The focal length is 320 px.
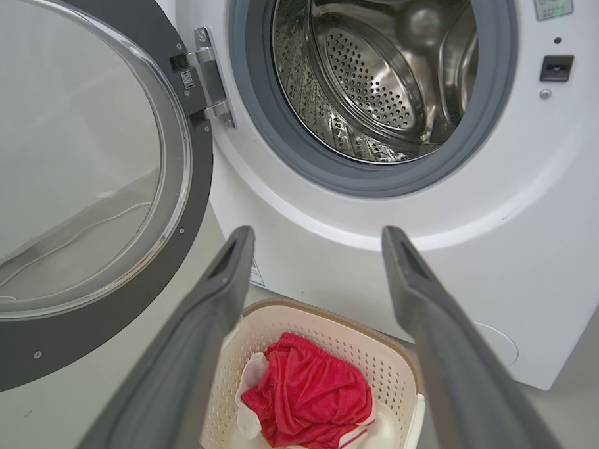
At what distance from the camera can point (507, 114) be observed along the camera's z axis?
307 mm

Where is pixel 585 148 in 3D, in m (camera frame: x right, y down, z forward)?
(0.253, -0.068, 0.270)

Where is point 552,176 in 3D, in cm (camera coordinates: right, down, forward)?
(24.7, -4.7, 30.3)

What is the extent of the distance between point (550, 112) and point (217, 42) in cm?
40.7

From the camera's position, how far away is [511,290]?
0.40 metres

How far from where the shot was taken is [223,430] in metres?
0.50

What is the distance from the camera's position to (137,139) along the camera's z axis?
44.4 centimetres

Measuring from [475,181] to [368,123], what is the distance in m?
0.48

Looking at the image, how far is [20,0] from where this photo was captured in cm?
32.3

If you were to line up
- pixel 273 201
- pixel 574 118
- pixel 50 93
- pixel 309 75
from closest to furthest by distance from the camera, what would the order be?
pixel 574 118, pixel 50 93, pixel 273 201, pixel 309 75

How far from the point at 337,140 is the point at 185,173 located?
37.6cm

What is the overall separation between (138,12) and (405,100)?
55.2cm

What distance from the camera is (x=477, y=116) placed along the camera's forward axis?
32.1cm

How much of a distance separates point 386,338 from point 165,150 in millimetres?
414

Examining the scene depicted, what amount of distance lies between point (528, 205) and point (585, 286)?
4.81 inches

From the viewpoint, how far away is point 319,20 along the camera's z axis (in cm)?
72.4

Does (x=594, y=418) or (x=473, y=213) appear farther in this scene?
(x=594, y=418)

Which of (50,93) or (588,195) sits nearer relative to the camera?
(588,195)

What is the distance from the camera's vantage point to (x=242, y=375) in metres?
0.51

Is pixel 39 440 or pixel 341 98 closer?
pixel 39 440

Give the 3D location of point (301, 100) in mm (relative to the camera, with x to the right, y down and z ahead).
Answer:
(3, -277, 722)

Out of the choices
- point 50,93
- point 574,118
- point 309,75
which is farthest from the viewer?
point 309,75

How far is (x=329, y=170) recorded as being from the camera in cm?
47.7
